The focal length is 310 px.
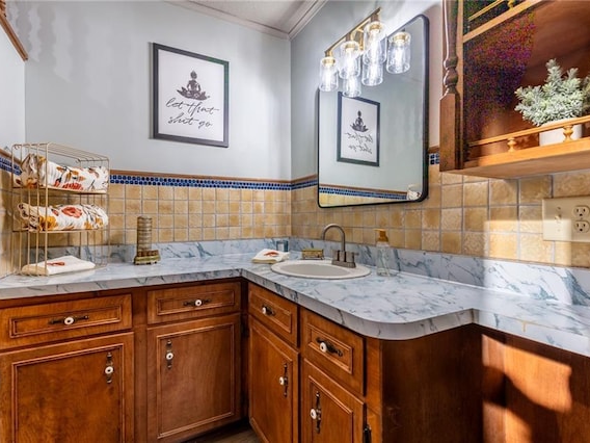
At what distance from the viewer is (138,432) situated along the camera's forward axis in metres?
1.32

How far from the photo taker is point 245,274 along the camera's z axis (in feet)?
4.79

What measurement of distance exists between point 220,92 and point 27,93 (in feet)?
3.31

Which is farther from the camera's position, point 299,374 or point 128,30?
point 128,30

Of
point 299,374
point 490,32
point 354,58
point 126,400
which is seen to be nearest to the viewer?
point 490,32

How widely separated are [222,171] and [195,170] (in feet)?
0.57

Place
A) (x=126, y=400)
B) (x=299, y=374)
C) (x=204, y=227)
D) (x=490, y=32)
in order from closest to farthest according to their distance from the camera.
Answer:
(x=490, y=32)
(x=299, y=374)
(x=126, y=400)
(x=204, y=227)

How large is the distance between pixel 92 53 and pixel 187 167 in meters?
0.77

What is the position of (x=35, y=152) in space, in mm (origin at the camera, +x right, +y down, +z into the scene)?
(-1281, -341, 1523)

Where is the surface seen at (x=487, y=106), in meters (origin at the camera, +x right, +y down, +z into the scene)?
(0.59, -0.35, 0.98)

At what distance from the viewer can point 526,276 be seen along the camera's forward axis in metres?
0.97

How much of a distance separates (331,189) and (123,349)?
1.31 m

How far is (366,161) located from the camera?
1634 mm

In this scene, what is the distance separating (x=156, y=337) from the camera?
4.43ft

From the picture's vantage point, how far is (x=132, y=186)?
177 centimetres

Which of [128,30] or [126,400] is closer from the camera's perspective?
[126,400]

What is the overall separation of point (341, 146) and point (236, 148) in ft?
2.38

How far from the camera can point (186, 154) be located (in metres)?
1.93

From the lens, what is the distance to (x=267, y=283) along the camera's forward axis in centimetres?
125

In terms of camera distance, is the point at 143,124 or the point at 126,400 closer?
the point at 126,400

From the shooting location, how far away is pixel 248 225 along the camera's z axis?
2.12 meters

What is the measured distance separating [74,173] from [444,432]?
67.1 inches

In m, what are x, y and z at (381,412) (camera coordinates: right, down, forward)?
(0.21, 0.45, 0.75)
